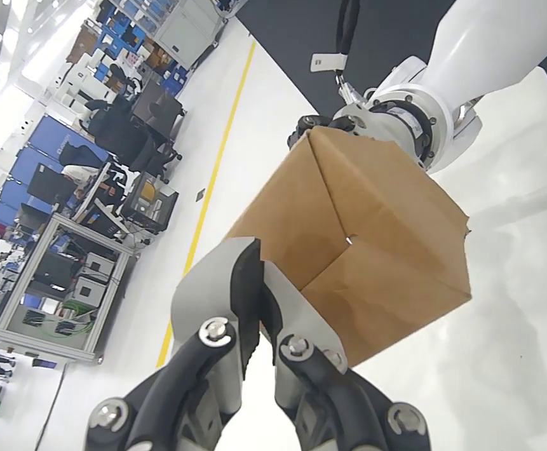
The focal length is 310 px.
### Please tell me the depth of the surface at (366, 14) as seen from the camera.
about 92.2 centimetres

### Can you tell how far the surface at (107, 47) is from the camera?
about 565.7 centimetres

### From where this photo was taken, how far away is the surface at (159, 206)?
about 309.0 centimetres

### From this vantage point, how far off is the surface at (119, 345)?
about 249.4 centimetres

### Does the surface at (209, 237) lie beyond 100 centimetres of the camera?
yep

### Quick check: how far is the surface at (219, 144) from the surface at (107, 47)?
about 433.3 centimetres

